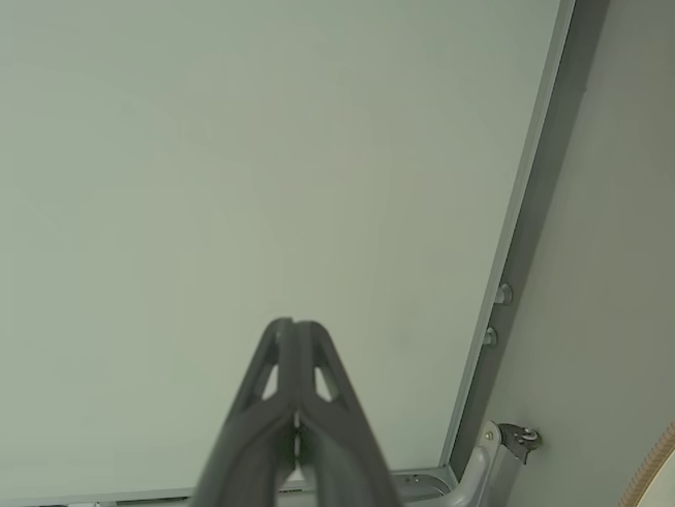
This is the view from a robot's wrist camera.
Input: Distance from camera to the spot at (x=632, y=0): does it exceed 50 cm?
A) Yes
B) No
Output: A
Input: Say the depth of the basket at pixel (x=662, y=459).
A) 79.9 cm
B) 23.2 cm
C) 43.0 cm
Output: C
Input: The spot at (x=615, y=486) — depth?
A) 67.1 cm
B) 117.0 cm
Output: A
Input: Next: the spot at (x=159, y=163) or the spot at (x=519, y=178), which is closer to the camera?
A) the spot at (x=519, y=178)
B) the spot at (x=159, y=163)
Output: B
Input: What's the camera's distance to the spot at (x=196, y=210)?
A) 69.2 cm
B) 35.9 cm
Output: A
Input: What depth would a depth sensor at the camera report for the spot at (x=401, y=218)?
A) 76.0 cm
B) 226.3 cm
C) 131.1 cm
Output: A
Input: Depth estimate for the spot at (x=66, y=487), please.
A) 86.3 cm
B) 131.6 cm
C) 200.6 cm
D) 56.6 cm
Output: A
